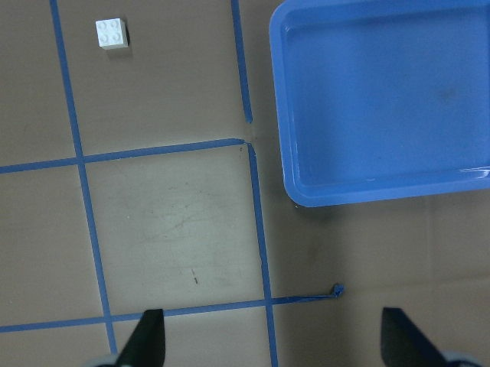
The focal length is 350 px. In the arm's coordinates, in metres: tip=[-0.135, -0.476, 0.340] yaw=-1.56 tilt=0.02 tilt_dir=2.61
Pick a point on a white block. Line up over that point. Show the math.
White block: at (111, 30)
Going straight down, the gripper lands at: (259, 193)
Gap right in the picture ≈ -0.197 m
Gap up in the picture ≈ 0.223 m
Picture right, in the arm's axes = (cos(yaw), sin(yaw)) = (cos(-1.56), sin(-1.56)) = (0.011, -1.000)
Picture up, in the arm's axes = (-sin(yaw), cos(yaw)) = (1.000, 0.011)
Move = gap right × picture right + gap up × picture up = -0.197 × (0.011, -1.000) + 0.223 × (1.000, 0.011) = (0.221, 0.199) m
Target = tip + move = (-0.135, -0.476) + (0.221, 0.199) = (0.086, -0.277) m
Length of the move = √(0.221² + 0.199²) = 0.297 m
Lined up before moving (within 0.02 m)? 0.297 ≥ 0.02, so no
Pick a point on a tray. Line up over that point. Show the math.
Tray: at (381, 80)
Going straight down, the gripper lands at: (259, 193)
Gap right in the picture ≈ 0.167 m
Gap up in the picture ≈ 0.156 m
Picture right, in the arm's axes = (cos(yaw), sin(yaw)) = (cos(-1.56), sin(-1.56)) = (0.011, -1.000)
Picture up, in the arm's axes = (-sin(yaw), cos(yaw)) = (1.000, 0.011)
Move = gap right × picture right + gap up × picture up = 0.167 × (0.011, -1.000) + 0.156 × (1.000, 0.011) = (0.158, -0.165) m
Target = tip + move = (-0.135, -0.476) + (0.158, -0.165) = (0.023, -0.641) m
Length of the move = √(0.158² + (-0.165)²) = 0.228 m
Lined up before moving (within 0.02 m)? 0.228 ≥ 0.02, so no
